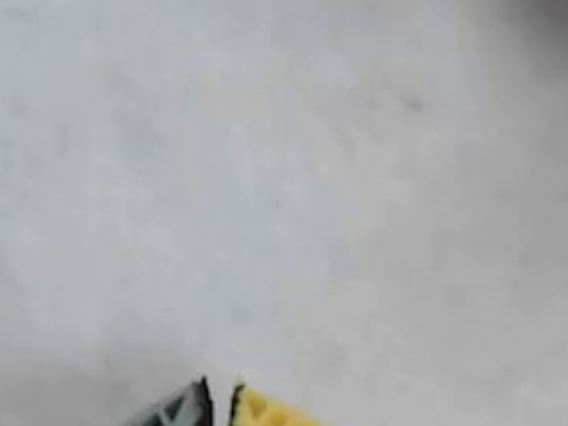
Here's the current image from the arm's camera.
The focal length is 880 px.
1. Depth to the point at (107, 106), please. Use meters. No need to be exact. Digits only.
0.19
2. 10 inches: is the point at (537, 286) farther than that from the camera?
No.
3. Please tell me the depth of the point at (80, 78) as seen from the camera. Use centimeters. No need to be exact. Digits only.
19
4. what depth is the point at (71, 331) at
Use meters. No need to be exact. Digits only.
0.18
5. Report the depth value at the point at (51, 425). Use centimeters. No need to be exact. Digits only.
18
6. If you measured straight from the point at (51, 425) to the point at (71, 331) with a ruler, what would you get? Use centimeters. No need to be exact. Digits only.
2
